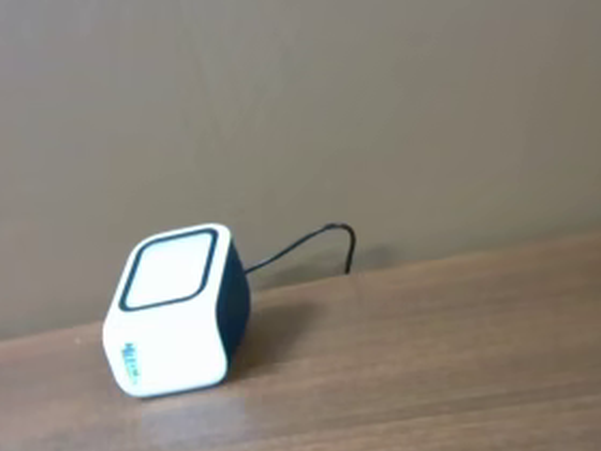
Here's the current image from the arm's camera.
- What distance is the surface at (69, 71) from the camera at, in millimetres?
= 661
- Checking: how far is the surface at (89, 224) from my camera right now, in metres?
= 0.718
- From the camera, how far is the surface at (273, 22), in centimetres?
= 60.2
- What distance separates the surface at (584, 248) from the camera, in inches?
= 21.9
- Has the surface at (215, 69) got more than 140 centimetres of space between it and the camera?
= nope
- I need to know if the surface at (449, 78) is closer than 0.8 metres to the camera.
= yep
